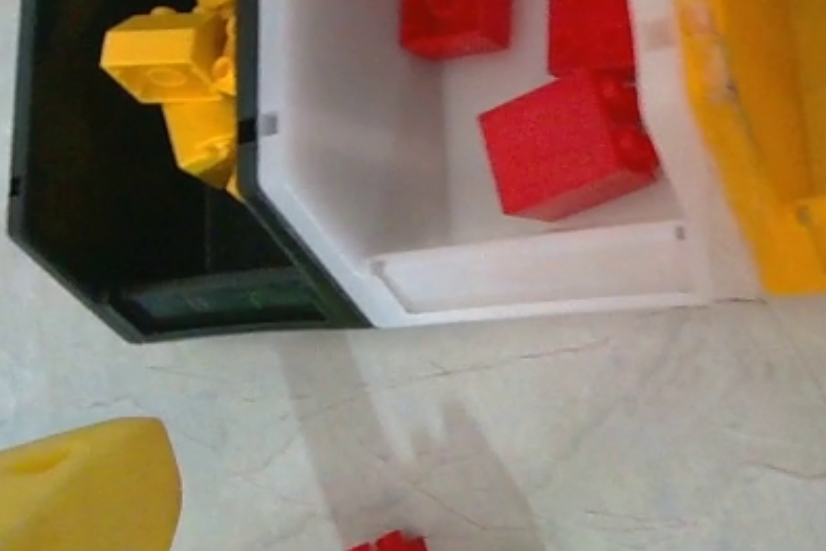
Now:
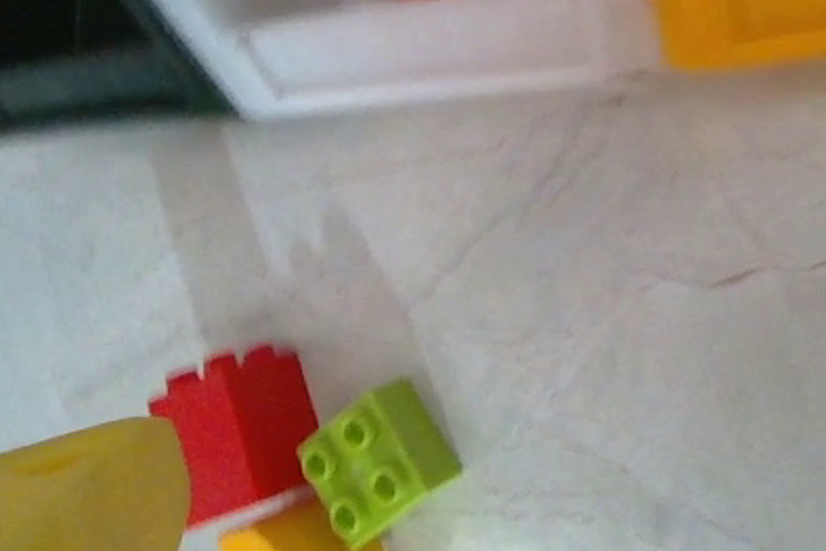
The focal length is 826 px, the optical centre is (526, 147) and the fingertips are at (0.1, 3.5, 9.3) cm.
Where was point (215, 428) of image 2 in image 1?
out of view
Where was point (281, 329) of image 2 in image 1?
[406, 514]
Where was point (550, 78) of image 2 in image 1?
[656, 300]
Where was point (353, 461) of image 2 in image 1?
out of view
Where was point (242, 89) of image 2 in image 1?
[377, 308]
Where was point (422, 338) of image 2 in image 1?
[541, 524]
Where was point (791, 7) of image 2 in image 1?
out of view
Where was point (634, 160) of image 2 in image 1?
[731, 357]
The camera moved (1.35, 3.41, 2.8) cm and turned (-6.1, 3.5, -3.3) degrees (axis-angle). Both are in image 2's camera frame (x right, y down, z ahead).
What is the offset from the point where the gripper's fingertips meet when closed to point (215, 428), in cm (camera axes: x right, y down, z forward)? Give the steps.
Match in image 1: out of view, so can't triangulate
Depth ≈ 22.7 cm
Right of the camera = (x - centre x) * depth / focal length = (215 - 526) * 22.7 / 826 = -8.5 cm
Down from the camera = (y - centre y) * depth / focal length = (428 - 147) * 22.7 / 826 = 7.7 cm
From the fingertips = (right, down, depth) - fingertips = (-8.5, 7.7, 22.7) - (0.1, 3.5, 9.3) = (-8.6, 4.2, 13.4) cm
Between the fingers? no
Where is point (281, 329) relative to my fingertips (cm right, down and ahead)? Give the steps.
Match in image 1: (406, 514)
Lens distortion: small
Corrected for the turn = (406, 514) rotated by (6.1, -3.5, 3.3) degrees = (342, 408)
Parallax in y = 408 - 329 = 79 px
Pixels from centre = 408 - 147 = 261 px
Depth = (focal length * move down - pixels from centre * move ahead) / parallax = (826 * 3.41 - 261 * 2.8) / 79 = (2816.66 - 730.8) / 79 = 2085.86 / 79 = 26.4 cm
Right of the camera = (x - centre x) * depth / focal length = (281 - 526) * 26.4 / 826 = -7.8 cm
Down from the camera = (y - centre y) * depth / focal length = (329 - 147) * 26.4 / 826 = 5.8 cm
From the fingertips = (right, down, depth) - fingertips = (-7.8, 5.8, 26.4) - (0.1, 3.5, 9.3) = (-7.9, 2.3, 17.1) cm
Between the fingers? no
